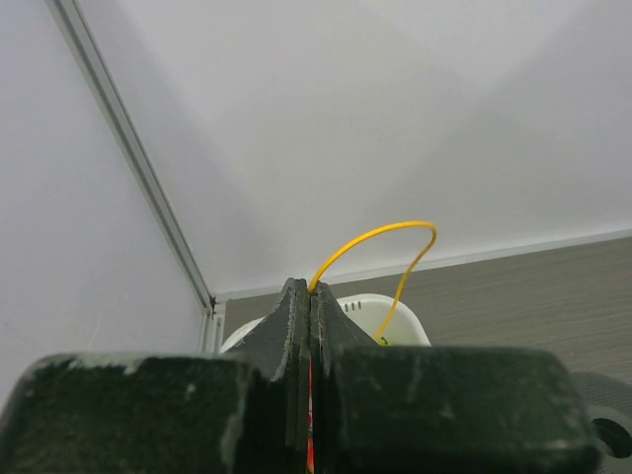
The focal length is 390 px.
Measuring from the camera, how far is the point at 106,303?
549 mm

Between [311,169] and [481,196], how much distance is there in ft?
1.248

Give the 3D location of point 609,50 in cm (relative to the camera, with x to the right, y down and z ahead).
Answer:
(50.5, -32.5, 66.1)

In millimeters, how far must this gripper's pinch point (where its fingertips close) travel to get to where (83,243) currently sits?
482

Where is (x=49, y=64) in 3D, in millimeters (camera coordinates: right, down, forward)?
(-347, -227, 498)

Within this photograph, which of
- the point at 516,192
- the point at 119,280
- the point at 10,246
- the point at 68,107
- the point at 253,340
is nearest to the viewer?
the point at 253,340

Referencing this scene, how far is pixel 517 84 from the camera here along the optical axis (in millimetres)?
685

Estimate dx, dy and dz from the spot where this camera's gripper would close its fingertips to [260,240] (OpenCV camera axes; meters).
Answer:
(-0.123, -0.015, 0.715)

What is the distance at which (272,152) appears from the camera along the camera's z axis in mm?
728

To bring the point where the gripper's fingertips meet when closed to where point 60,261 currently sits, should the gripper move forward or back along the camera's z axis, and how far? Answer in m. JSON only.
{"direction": "forward", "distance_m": 0.316}

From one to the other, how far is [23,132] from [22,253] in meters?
0.139

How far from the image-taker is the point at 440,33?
618 mm

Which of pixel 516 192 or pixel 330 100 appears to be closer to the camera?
pixel 330 100

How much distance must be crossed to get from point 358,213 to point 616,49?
53.5cm

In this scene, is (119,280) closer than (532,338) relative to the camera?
Yes

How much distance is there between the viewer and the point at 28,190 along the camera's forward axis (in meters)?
0.428

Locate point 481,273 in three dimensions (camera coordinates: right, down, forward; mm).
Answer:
(379, 78, 890)

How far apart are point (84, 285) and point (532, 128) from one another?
2.660ft

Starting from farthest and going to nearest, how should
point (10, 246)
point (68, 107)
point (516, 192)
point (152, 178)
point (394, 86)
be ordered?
point (516, 192) > point (152, 178) > point (394, 86) > point (68, 107) > point (10, 246)

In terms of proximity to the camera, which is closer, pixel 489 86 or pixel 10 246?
pixel 10 246

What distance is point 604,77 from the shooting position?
0.692 metres

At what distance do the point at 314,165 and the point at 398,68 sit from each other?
22.7 cm

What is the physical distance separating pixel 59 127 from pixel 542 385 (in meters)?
0.608

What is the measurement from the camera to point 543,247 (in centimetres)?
92.8

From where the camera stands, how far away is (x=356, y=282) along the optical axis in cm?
91.8

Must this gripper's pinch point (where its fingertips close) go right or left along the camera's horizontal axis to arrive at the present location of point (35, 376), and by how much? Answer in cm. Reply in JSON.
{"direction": "left", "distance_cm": 2.1}

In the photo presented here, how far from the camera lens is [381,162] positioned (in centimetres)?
76.3
